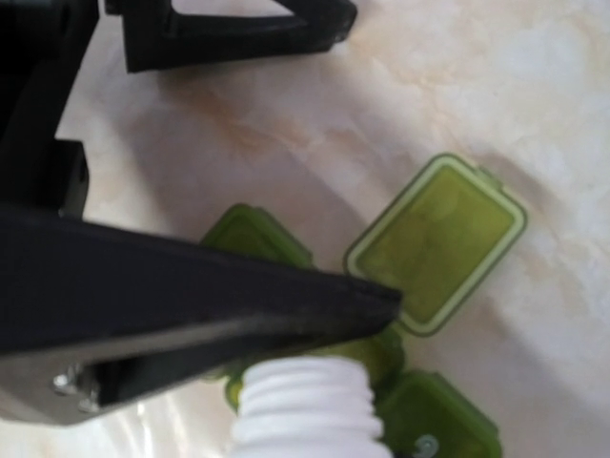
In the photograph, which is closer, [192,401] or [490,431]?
[490,431]

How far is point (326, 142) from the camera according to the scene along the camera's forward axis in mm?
147

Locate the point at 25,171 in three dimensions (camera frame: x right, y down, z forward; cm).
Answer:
(-6.4, -1.3, 10.4)

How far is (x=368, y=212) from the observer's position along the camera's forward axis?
0.138 m

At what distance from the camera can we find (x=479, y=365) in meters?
0.121

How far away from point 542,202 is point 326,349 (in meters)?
0.072

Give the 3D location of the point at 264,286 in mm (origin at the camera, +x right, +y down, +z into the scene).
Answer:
(-6, 9, 79)

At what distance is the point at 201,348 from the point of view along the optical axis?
101 mm

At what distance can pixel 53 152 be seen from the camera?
0.119 meters

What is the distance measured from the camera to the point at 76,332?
2.31 inches

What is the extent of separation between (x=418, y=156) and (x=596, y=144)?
52 millimetres

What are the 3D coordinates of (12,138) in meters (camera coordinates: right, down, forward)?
(-0.063, -0.020, 0.097)

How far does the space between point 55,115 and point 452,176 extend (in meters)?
0.101

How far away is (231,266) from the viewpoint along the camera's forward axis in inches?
3.02

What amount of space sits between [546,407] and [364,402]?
6.0 cm

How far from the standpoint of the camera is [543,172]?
0.418ft

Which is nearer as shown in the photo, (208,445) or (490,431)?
(490,431)

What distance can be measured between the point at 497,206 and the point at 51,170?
111 mm

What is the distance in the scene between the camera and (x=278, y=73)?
157 millimetres

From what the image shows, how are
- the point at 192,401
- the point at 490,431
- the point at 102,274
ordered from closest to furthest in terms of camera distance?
the point at 102,274
the point at 490,431
the point at 192,401

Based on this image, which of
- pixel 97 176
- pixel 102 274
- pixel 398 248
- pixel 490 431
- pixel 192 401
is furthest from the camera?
pixel 97 176

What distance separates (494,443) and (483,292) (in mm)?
43
